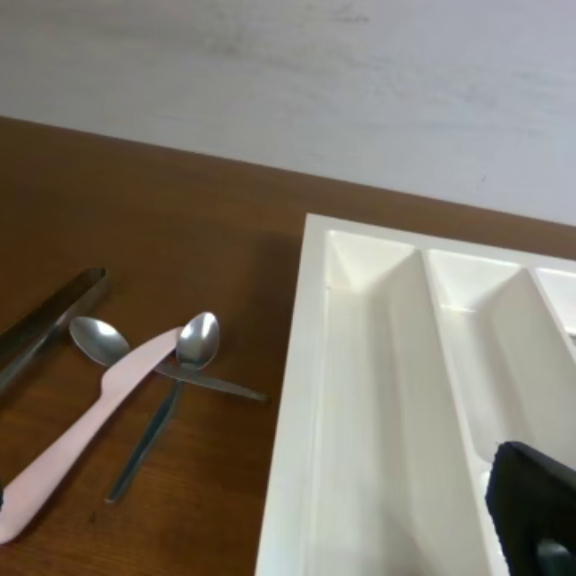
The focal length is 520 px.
Q: does the gripper's pointing line pass within 0.048 m of the spoon @ [199, 336]
Write 1 for yes and 0 for no.
A: 0
Q: The pink knife: how far in front of the fingers, along the direction the hand points in m? No need to be exact.
A: 0.11 m
Q: How far should the fingers shift up or down, in the wrist frame, to be in line with the pink knife in m? No need to be exact.
A: Down by 0.13 m
Q: How far to the left or right of where the gripper is pointing is the pink knife in m? No need to be exact.
A: Left by 0.11 m
